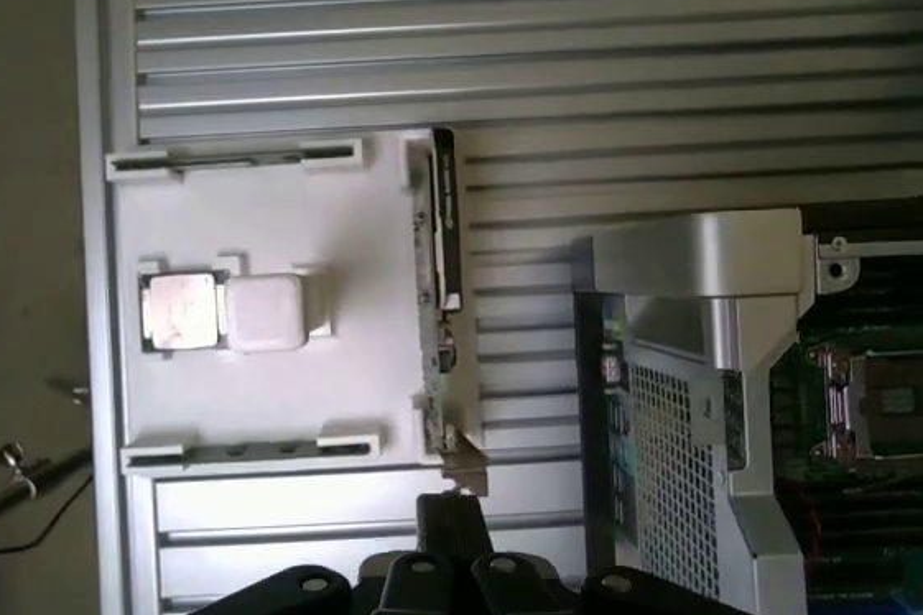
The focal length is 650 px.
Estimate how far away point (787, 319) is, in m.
0.221
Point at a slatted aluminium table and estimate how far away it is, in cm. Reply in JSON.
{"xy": [533, 33], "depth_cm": 39.3}
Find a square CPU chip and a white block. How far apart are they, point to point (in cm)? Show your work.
Square CPU chip: pixel (181, 308), depth: about 37.0 cm
White block: pixel (265, 308), depth: about 23.9 cm
Offset across the image: about 7.6 cm
Depth offset = 37.0 - 23.9 = 13.1 cm
Straight-line distance = sqrt(offset across the image^2 + depth offset^2) = sqrt(7.6^2 + 13.1^2) = 15.1 cm
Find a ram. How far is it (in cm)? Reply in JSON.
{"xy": [446, 249], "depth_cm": 31.1}
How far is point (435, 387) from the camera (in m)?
0.314
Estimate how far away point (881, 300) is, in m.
0.368
